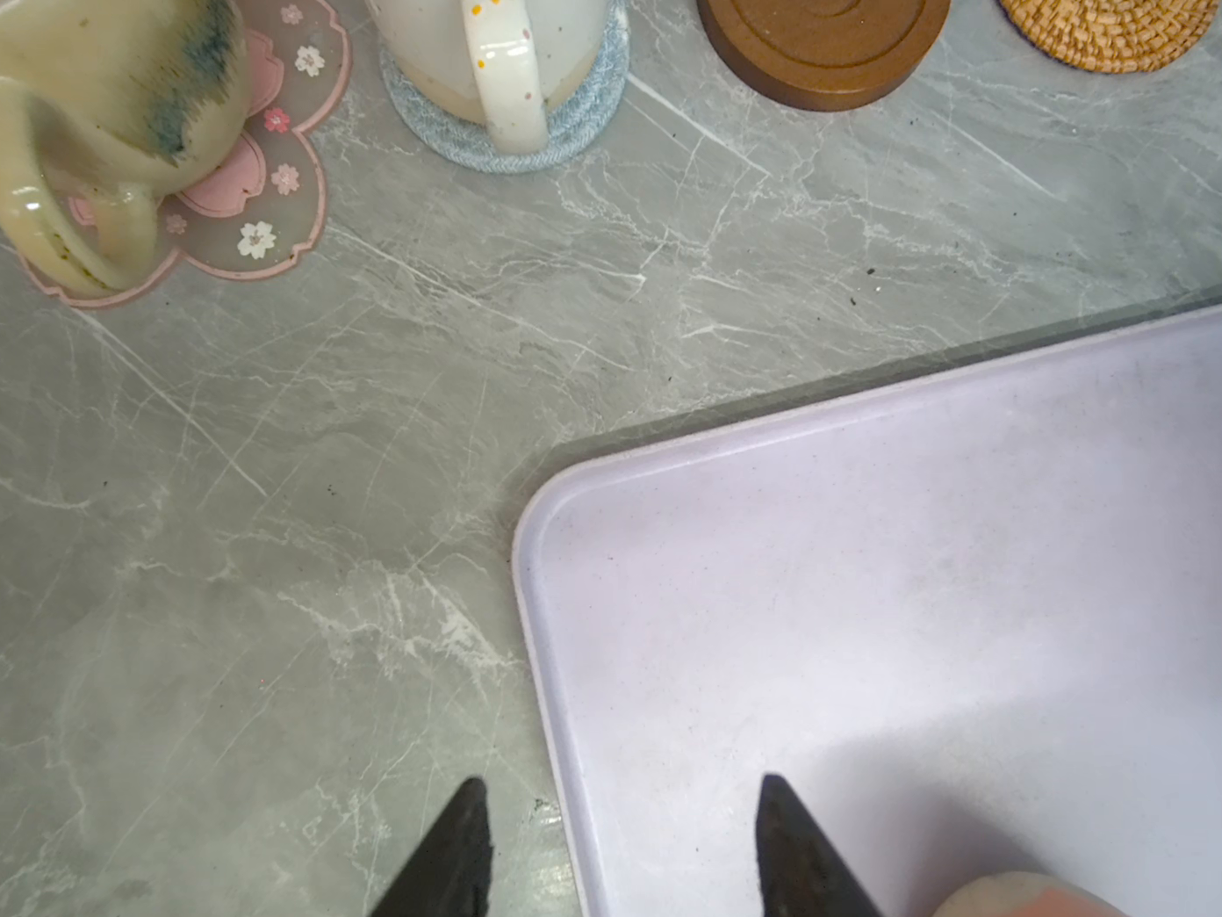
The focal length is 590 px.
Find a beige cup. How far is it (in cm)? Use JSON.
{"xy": [75, 65], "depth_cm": 16.3}
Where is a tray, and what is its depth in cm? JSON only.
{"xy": [935, 592], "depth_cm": 23.5}
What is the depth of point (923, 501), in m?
0.24
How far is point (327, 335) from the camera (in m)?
0.24
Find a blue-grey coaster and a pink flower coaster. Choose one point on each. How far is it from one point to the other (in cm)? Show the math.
Blue-grey coaster: pixel (584, 113), depth ≈ 24.4 cm
Pink flower coaster: pixel (238, 223), depth ≈ 23.8 cm
Offset across the image ≈ 14.6 cm
Depth offset = 24.4 − 23.8 = 0.6 cm
Distance = √(offset across the image² + depth offset²) = √(14.6² + 0.6²) = 14.6 cm
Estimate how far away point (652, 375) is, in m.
0.24
